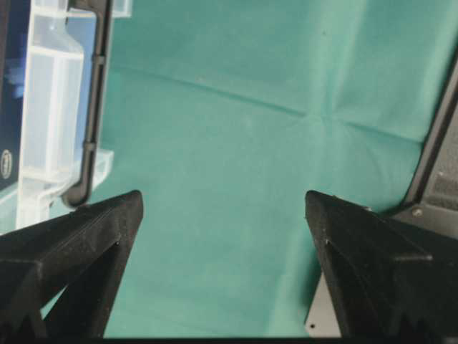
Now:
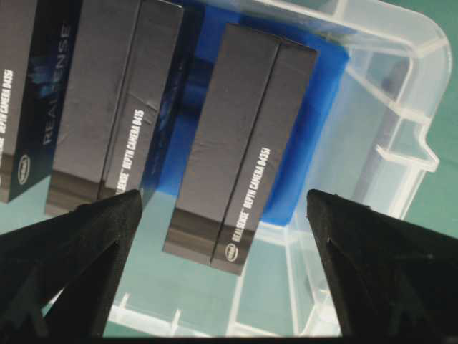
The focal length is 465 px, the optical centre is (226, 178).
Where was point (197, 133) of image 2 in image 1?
out of view
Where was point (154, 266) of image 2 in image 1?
out of view
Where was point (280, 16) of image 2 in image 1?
out of view
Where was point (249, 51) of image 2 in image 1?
out of view
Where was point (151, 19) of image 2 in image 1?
out of view
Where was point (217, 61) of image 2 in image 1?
out of view
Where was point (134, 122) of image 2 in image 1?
out of view
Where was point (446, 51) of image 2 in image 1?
out of view
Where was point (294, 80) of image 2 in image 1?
out of view
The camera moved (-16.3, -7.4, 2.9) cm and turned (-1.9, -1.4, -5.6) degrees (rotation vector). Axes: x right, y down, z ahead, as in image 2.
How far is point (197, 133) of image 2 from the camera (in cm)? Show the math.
Match in image 1: out of view, so can't triangulate
Depth by eye ≈ 27.2 cm
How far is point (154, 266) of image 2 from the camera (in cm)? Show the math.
Match in image 1: out of view, so can't triangulate
Depth by eye ≈ 31.1 cm
